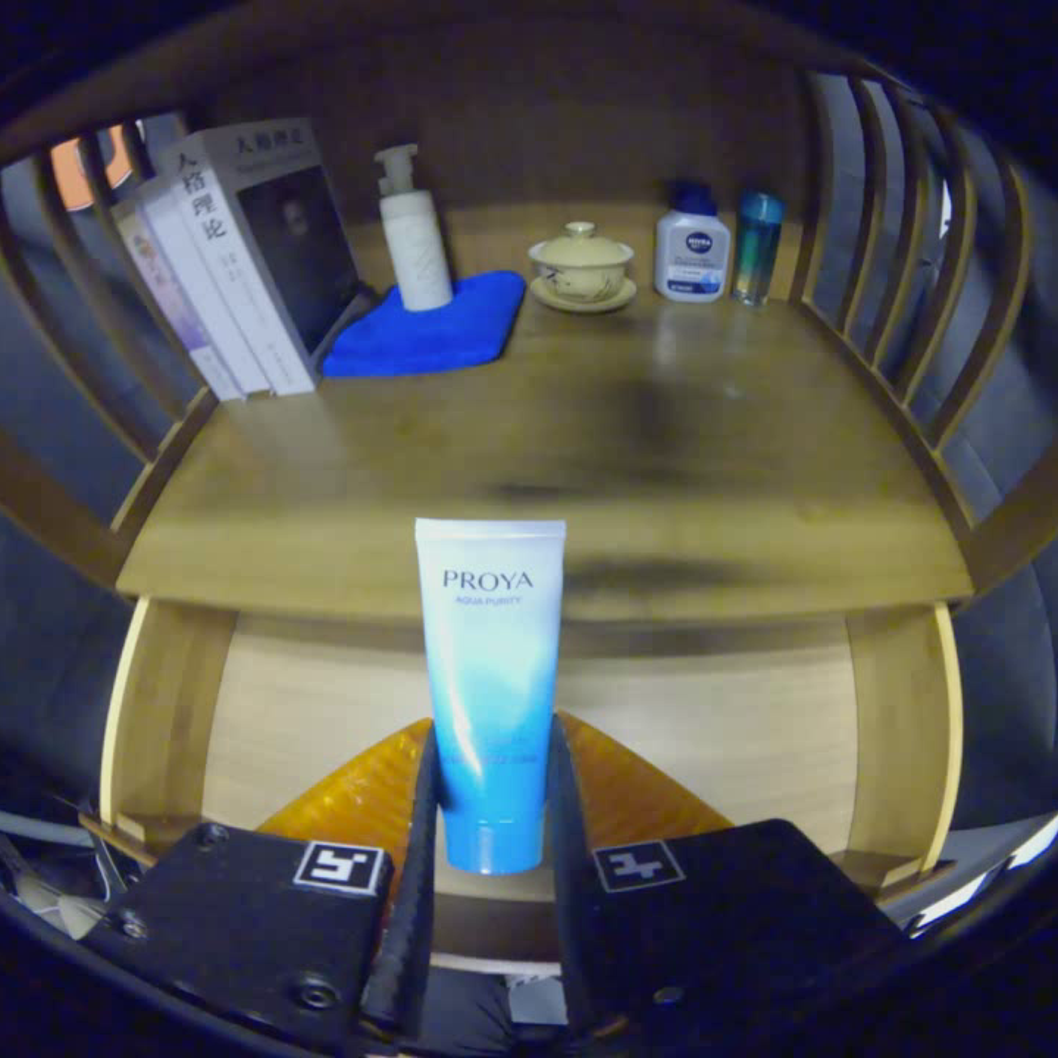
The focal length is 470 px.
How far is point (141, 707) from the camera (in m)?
0.211
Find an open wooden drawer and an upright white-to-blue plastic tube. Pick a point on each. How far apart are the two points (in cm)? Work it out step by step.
Open wooden drawer: at (165, 720), depth: about 23.1 cm
Upright white-to-blue plastic tube: at (488, 684), depth: about 11.6 cm
Difference across the image: about 24.2 cm
Depth difference = 23.1 - 11.6 = 11.5 cm
Total distance = sqrt(difference across the image^2 + depth difference^2) = sqrt(24.2^2 + 11.5^2) = 26.8 cm
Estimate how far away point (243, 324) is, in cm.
26.2
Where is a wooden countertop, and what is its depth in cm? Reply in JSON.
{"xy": [576, 485], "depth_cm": 24.2}
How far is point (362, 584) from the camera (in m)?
0.218
